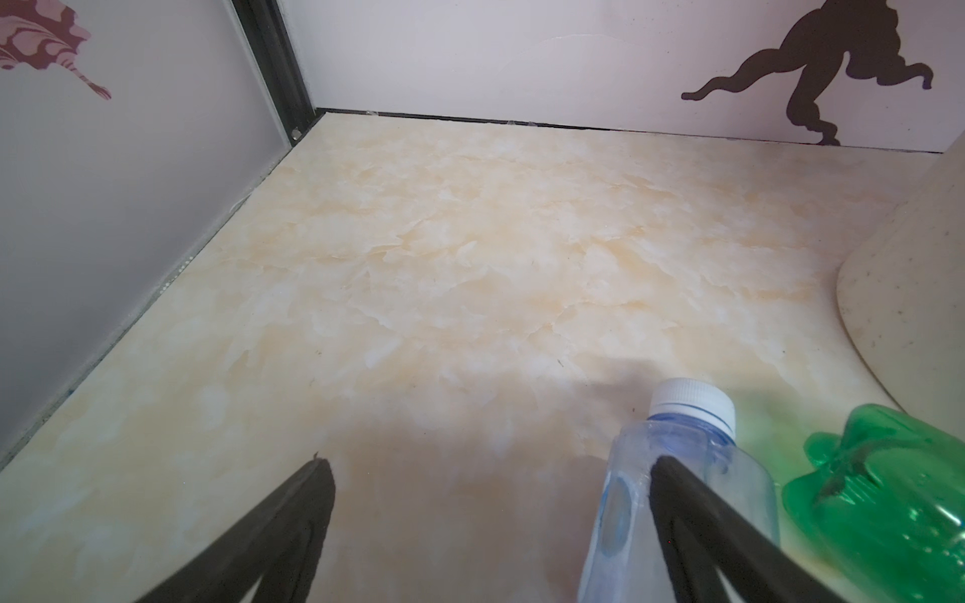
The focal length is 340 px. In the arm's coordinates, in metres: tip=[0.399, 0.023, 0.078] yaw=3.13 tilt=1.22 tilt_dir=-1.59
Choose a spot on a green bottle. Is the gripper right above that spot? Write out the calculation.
Green bottle: pixel (878, 496)
Spot straight below the gripper: (484, 532)
Error right in the image: about 0.132 m
Error up in the image: about 0.000 m
Image right, in the arm's axes = (cos(yaw), sin(yaw)) = (cos(3.13), sin(3.13)) = (-1.000, 0.012)
Image up, in the arm's axes = (-sin(yaw), cos(yaw)) = (-0.012, -1.000)
Move = error right * image right + error up * image up = 0.132 * (-1.000, 0.012) + 0.000 * (-0.012, -1.000) = (-0.132, 0.002) m
Target = tip + move = (0.399, 0.023) + (-0.132, 0.002) = (0.267, 0.025) m
Length of the move = sqrt((-0.132)^2 + 0.002^2) = 0.132 m
Lined up (within 0.02 m)? 0.132 >= 0.02, so no
